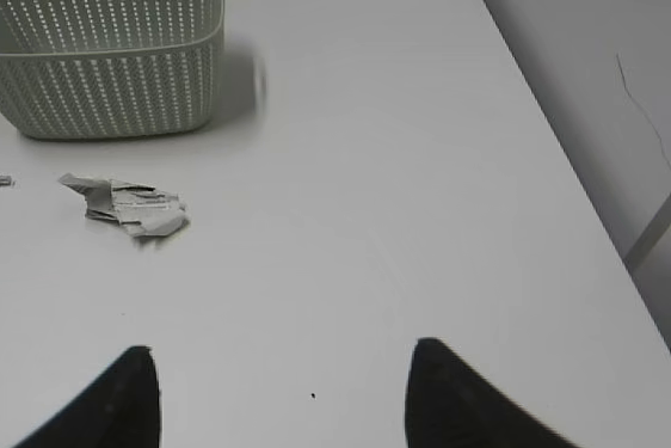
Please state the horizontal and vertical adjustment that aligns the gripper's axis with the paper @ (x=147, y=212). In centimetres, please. 9.7 cm to the left; 7.3 cm down
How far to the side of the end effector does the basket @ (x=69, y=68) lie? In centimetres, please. 15.3 cm to the left
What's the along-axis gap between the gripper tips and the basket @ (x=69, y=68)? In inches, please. 14.3 in
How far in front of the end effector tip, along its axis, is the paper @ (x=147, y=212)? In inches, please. 12.5 in
